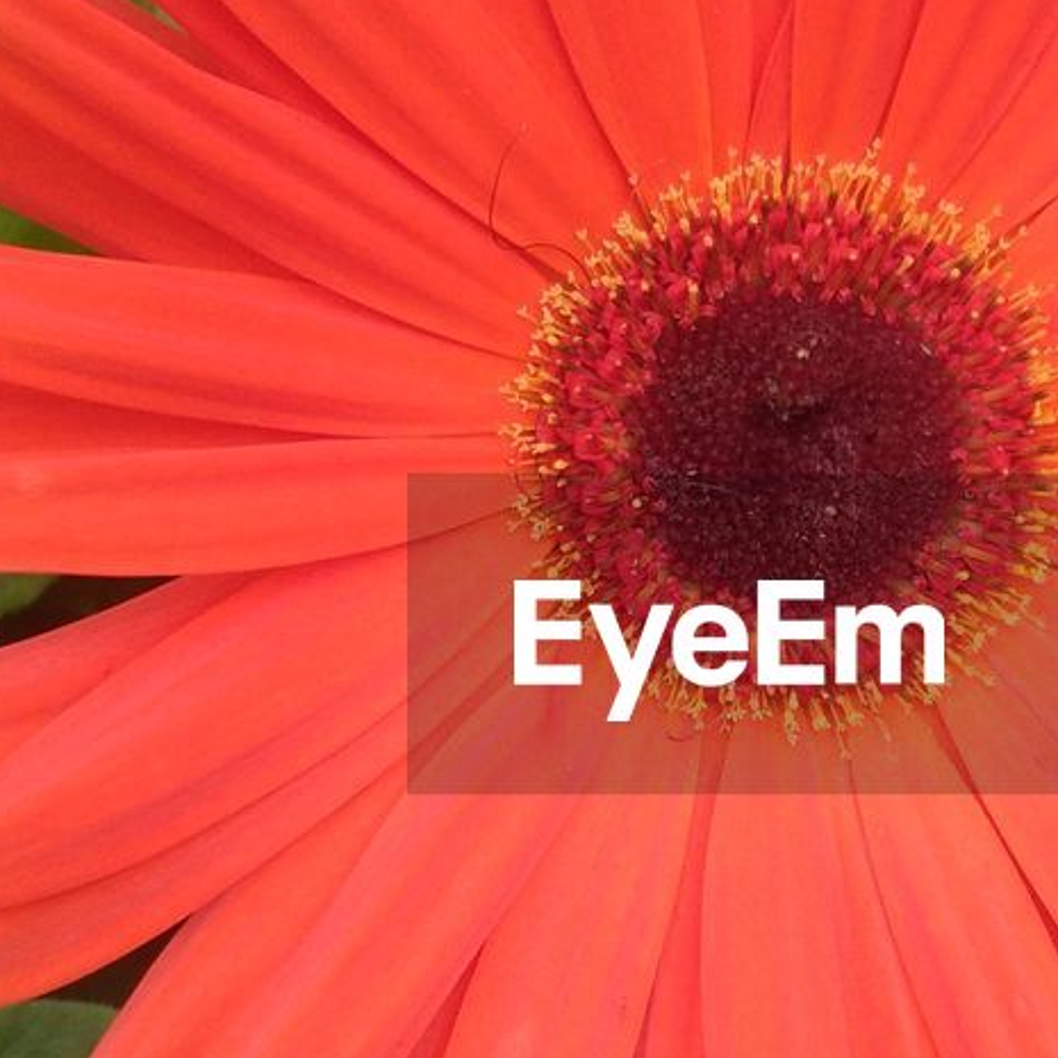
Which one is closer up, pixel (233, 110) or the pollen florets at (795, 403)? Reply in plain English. Of pixel (233, 110) and the pollen florets at (795, 403), the camera is closer to pixel (233, 110).
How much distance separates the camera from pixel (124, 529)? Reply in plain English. The distance between the lens and pixel (124, 529) is 16.4 cm.
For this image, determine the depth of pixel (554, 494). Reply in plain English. Looking through the camera, pixel (554, 494) is about 19.3 cm away.
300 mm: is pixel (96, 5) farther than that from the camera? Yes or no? No.
